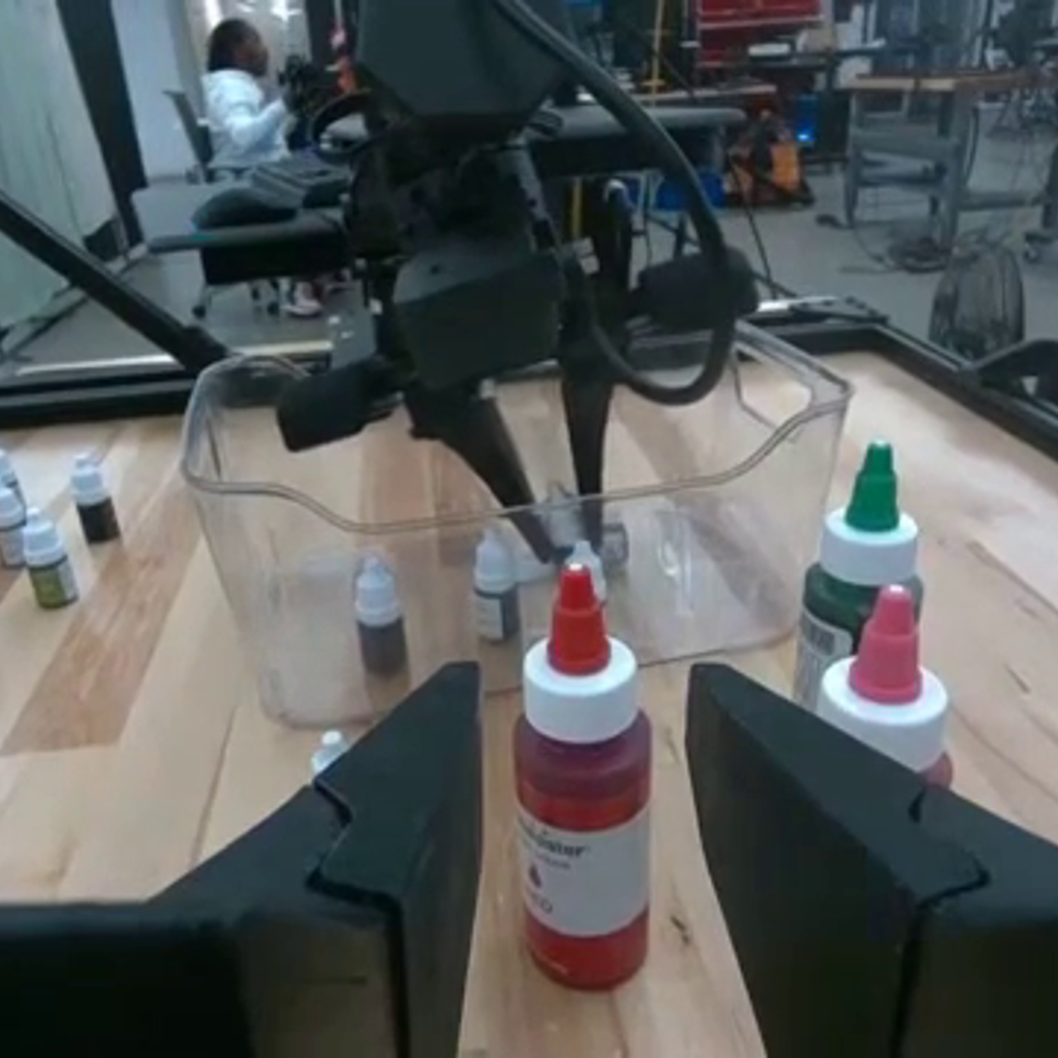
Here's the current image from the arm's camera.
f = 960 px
If x runs from the photo's left edge rightward, is the cap @ 886,671's x minus the red-capped bottle @ 586,739's x negative?
=> no
If you traced a finger across the picture starting from its left side, would it hit the red-capped bottle @ 586,739 after the cap @ 886,671?
=> no
